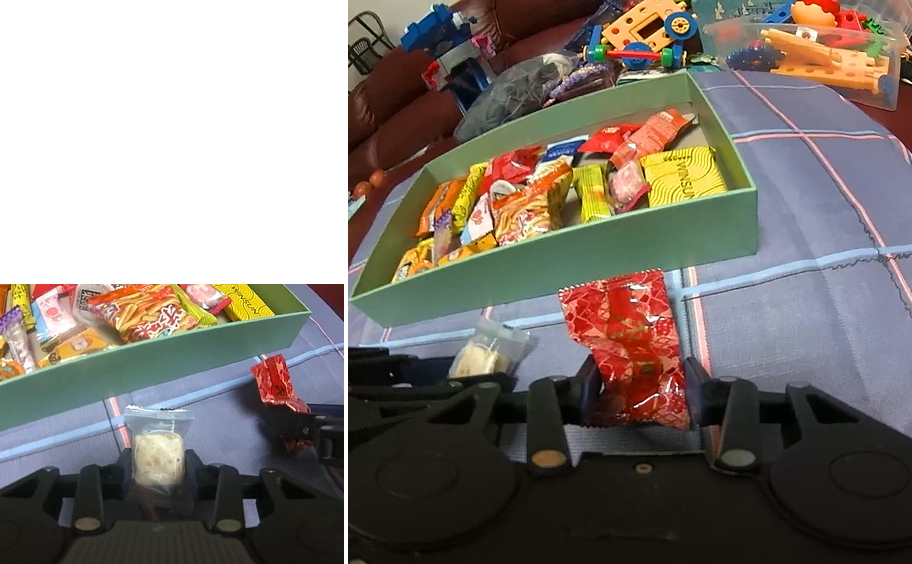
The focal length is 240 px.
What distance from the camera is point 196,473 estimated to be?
11.5cm

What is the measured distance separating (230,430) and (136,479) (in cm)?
9.3

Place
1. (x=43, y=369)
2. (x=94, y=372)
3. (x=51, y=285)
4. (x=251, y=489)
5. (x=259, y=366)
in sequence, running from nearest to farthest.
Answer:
(x=251, y=489)
(x=43, y=369)
(x=94, y=372)
(x=259, y=366)
(x=51, y=285)

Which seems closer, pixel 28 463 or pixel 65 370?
pixel 65 370

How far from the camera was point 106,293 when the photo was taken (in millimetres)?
199

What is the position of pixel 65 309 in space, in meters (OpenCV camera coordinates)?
(-0.109, -0.115, 0.208)

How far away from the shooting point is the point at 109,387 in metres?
0.180

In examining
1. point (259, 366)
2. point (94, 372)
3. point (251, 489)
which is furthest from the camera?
point (259, 366)

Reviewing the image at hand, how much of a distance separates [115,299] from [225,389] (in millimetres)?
130

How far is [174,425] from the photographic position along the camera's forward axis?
0.160 m

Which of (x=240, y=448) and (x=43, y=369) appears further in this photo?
(x=240, y=448)

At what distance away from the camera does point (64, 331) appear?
7.94 inches

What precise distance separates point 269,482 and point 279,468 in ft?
0.381

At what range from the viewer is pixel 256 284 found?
258 millimetres

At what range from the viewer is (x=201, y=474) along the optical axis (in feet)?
0.367

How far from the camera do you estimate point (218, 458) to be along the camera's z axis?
0.187m

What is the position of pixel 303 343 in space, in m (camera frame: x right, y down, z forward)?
(0.172, -0.099, 0.265)

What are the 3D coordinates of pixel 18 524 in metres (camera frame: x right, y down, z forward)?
(-0.042, 0.030, 0.053)

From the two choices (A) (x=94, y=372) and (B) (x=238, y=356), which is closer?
(A) (x=94, y=372)

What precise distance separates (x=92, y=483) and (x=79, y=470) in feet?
0.299

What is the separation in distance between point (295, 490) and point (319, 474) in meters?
0.142

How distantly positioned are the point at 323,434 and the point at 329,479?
4.72 inches

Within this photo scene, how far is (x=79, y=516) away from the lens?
2.59 inches
